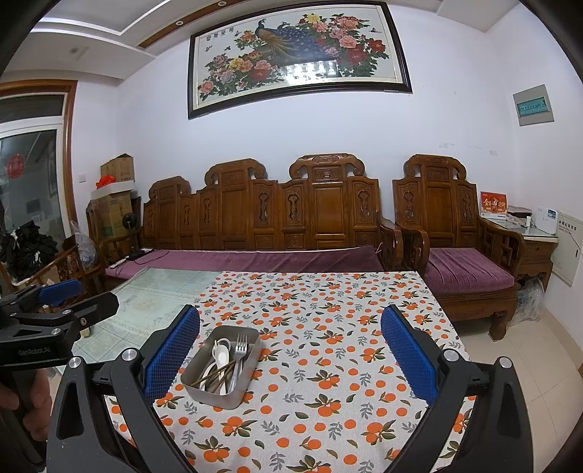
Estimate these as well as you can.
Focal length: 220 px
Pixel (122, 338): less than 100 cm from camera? yep
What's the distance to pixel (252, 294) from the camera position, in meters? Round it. 0.77 m
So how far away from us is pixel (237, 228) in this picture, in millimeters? 1638 mm
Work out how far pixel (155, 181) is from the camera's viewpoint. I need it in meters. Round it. 1.83 m
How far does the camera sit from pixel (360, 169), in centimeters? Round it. 140 cm
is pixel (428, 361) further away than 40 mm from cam yep
